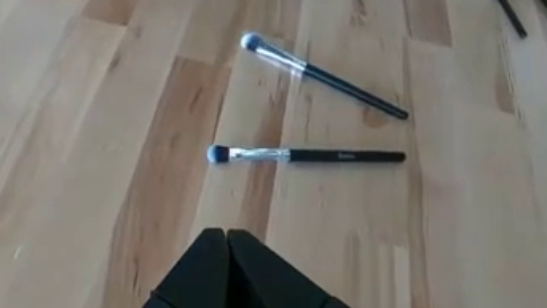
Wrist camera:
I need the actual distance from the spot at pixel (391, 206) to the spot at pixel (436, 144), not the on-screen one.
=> Approximately 7.1 centimetres
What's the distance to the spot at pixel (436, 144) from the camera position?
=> Approximately 39.1 centimetres
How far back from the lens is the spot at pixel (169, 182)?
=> Approximately 31.6 centimetres
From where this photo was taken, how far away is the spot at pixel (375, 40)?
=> Approximately 45.1 centimetres
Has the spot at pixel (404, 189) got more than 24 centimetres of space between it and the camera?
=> Yes
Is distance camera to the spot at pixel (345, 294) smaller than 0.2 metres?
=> No
